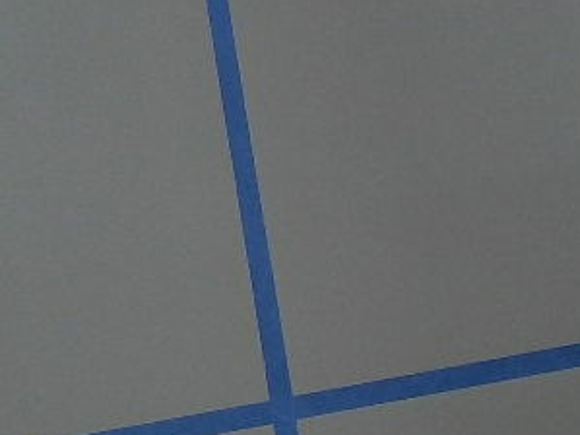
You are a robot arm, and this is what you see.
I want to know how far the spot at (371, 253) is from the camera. Somewhere near 15.6 inches.
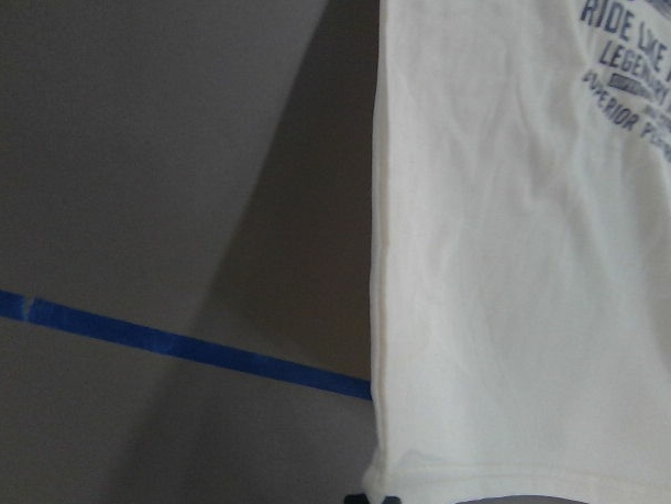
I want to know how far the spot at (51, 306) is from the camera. Somewhere near 8.0 inches.
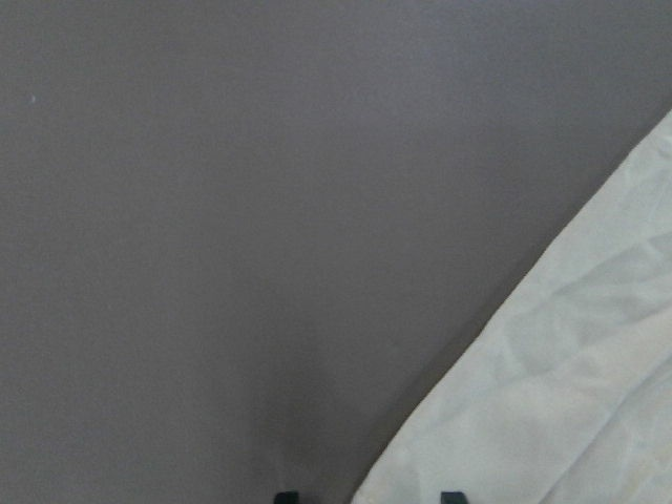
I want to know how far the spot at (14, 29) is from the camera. Somewhere near 6.0 inches.
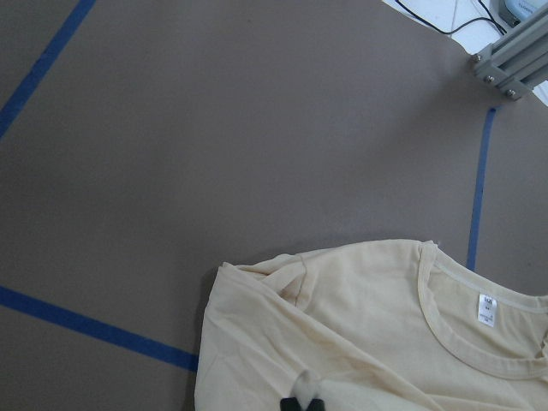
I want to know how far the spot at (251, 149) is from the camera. Somewhere near 13.0 inches.
